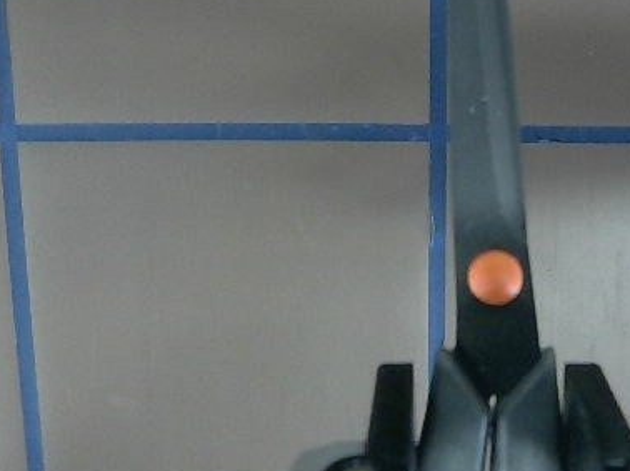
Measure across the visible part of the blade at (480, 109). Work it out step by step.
True size ≈ 1.2 cm
Edges: (451, 112), (515, 106)
Size in pixels = sqrt((515 - 451)^2 + (112 - 106)^2) = 64 px
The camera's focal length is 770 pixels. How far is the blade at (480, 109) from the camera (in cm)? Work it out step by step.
Distance from the camera = focal length * true size / size in pixels = 770 * 1.2 / 64 = 14.4 cm
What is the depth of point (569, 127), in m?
0.44
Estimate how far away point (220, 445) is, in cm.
46.0
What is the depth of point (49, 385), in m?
0.45
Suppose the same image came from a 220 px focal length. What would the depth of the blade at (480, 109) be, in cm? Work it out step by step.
Distance from the camera = focal length * true size / size in pixels = 220 * 1.2 / 64 = 4.1 cm
